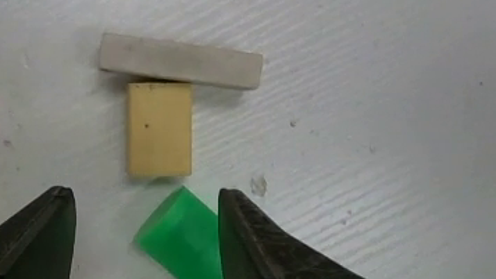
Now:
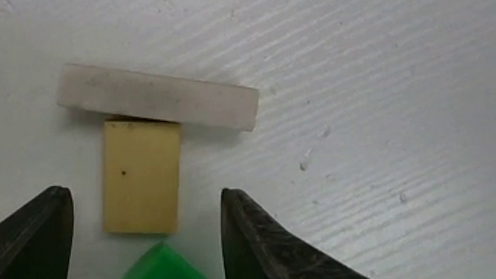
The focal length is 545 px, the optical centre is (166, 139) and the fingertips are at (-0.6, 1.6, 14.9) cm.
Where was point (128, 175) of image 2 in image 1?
[150, 127]
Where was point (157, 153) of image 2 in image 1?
[174, 109]
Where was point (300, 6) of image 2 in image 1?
out of view
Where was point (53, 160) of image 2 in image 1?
[86, 118]
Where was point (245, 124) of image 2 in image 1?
[252, 82]
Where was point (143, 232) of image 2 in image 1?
[163, 174]
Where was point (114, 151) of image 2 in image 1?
[138, 108]
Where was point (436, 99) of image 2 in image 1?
[394, 68]
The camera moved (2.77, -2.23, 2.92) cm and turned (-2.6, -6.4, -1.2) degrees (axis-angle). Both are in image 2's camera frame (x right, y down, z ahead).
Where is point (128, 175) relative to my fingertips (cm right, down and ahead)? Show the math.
Same point in image 1: (150, 127)
Lens distortion: small
Corrected for the turn = (150, 127) rotated by (2.6, 6.4, 1.2) degrees = (212, 102)
Shift in x = 212 - 128 = 84 px
Pixels from centre = 212 - 166 = 46 px
Depth = (focal length * move right - pixels from centre * move ahead) / shift = (545 * 2.77 - 46 * 2.92) / 84 = (1509.65 - 134.32) / 84 = 1375.33 / 84 = 16.4 cm
Right of the camera = (x - centre x) * depth / focal length = (128 - 166) * 16.4 / 545 = -1.1 cm
Down from the camera = (y - centre y) * depth / focal length = (175 - 139) * 16.4 / 545 = 1.1 cm
Offset = (right, down, depth) - fingertips = (-1.1, 1.1, 16.4) - (-0.6, 1.6, 14.9) = (-0.5, -0.5, 1.5) cm
Would closing now pinch that exact spot? maybe
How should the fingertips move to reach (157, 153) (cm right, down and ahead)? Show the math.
Same point in image 1: (174, 109)
Lens distortion: small
Corrected for the turn = (174, 109) rotated by (2.6, 6.4, 1.2) degrees = (236, 85)
Shift in x = 236 - 157 = 79 px
Pixels from centre = 236 - 166 = 70 px
Depth = (focal length * move right - pixels from centre * move ahead) / shift = (545 * 2.77 - 70 * 2.92) / 79 = (1509.65 - 204.4) / 79 = 1305.25 / 79 = 16.5 cm
Right of the camera = (x - centre x) * depth / focal length = (157 - 166) * 16.5 / 545 = -0.3 cm
Down from the camera = (y - centre y) * depth / focal length = (153 - 139) * 16.5 / 545 = 0.4 cm
Offset = (right, down, depth) - fingertips = (-0.3, 0.4, 16.5) - (-0.6, 1.6, 14.9) = (0.3, -1.2, 1.6) cm
Would closing now pinch that exact spot? no
